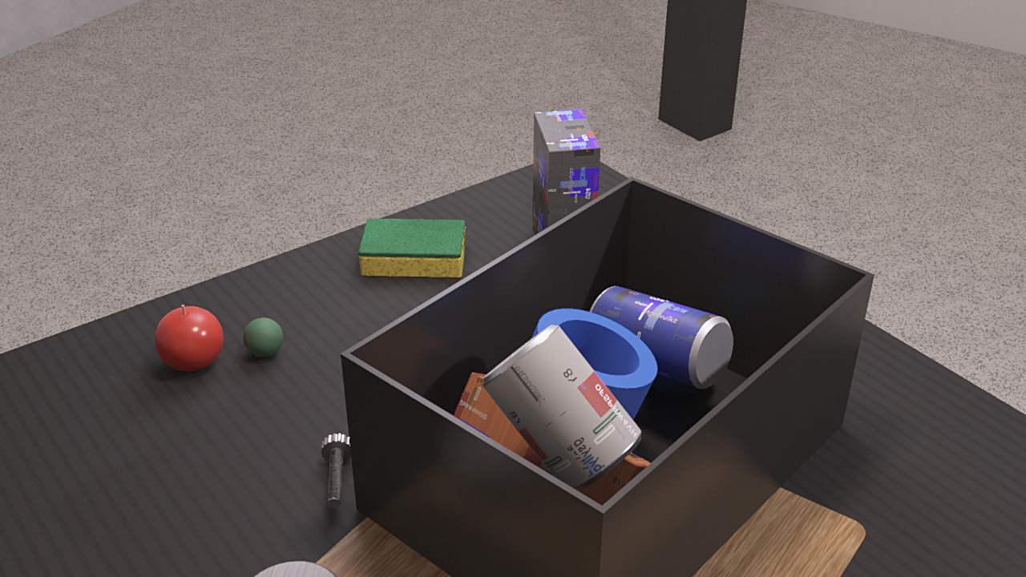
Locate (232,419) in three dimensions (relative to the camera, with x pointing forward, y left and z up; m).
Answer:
(1.112, 0.266, -0.124)

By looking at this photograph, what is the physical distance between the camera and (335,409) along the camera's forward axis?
1124mm

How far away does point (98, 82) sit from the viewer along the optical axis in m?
3.796

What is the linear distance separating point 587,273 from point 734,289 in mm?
143

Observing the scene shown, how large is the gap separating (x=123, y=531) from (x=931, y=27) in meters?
3.784

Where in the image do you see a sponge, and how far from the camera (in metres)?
(413,248), 1.301 metres

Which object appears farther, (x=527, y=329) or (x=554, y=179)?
(x=554, y=179)

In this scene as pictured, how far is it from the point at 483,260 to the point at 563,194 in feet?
0.442

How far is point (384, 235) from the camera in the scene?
1.323 meters

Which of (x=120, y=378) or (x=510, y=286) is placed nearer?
(x=510, y=286)

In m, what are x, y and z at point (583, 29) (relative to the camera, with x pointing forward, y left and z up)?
(4.177, -0.250, 0.924)

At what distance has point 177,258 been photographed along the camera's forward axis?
9.639 feet

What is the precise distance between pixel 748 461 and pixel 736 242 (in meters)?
0.233

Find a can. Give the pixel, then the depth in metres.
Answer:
(563, 409), 0.857 metres

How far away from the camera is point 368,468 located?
96.7 centimetres

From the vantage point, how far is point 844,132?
3514 millimetres

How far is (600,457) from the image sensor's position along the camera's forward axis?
0.856m

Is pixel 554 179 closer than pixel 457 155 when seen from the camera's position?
Yes

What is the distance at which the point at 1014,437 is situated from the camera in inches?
42.99
